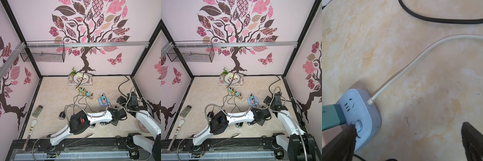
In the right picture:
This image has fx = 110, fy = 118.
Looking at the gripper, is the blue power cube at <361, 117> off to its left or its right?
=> Left.
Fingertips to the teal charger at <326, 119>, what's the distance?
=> About 16.8 cm.
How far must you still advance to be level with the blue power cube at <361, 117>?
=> The blue power cube at <361, 117>: 7.9 cm.
